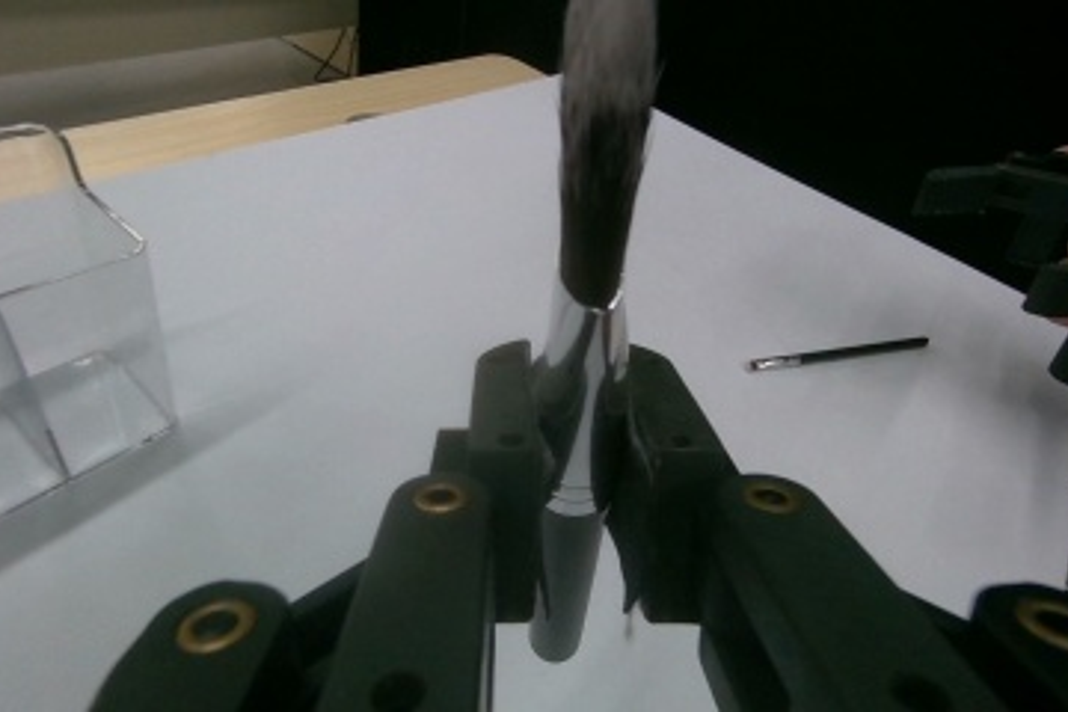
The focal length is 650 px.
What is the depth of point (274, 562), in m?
0.224
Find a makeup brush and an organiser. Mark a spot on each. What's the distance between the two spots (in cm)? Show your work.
Makeup brush: pixel (597, 146), depth ≈ 6.3 cm
Organiser: pixel (25, 384), depth ≈ 19.1 cm
Offset across the image ≈ 15.6 cm
Depth offset = 19.1 − 6.3 = 12.8 cm
Straight-line distance = √(offset across the image² + depth offset²) = √(15.6² + 12.8²) = 20.2 cm
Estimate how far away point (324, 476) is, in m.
0.253
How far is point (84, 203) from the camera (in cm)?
21.1
